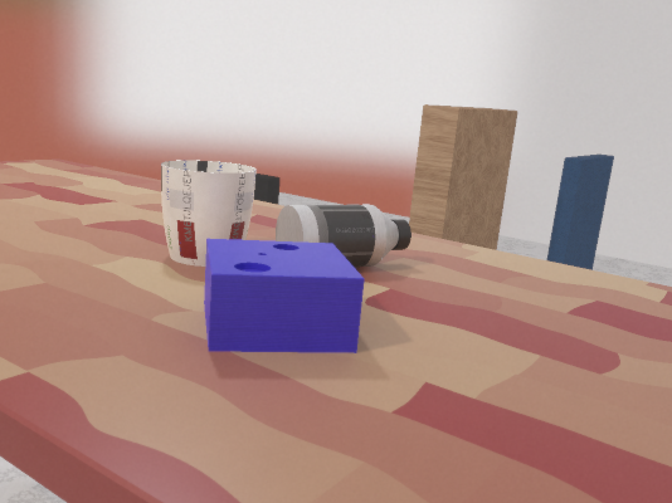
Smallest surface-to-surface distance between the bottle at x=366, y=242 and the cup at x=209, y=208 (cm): 2.4
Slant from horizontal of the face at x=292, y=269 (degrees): 0
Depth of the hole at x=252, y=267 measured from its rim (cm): 0.4
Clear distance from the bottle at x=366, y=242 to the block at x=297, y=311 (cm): 7.7
